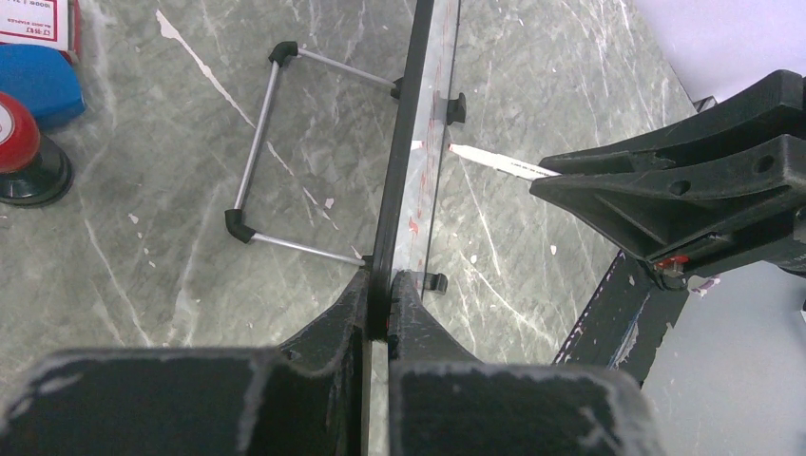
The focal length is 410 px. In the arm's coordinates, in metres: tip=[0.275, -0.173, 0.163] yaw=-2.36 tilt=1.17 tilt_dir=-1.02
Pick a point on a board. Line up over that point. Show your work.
Board: at (415, 171)
Spot straight below the gripper: (286, 299)
Error right in the picture ≈ 0.010 m
Error up in the picture ≈ 0.042 m
Picture right, in the arm's axes = (cos(yaw), sin(yaw)) = (cos(-2.36), sin(-2.36)) = (-0.710, -0.704)
Picture up, in the arm's axes = (-sin(yaw), cos(yaw)) = (0.704, -0.710)
Move = error right × picture right + error up × picture up = 0.010 × (-0.710, -0.704) + 0.042 × (0.704, -0.710) = (0.022, -0.037) m
New position = tip + move = (0.275, -0.173) + (0.022, -0.037) = (0.297, -0.210) m
Distance to move = √(0.022² + (-0.037)²) = 0.043 m
Lined up before moving (within 0.02 m)? 0.043 ≥ 0.02, so no
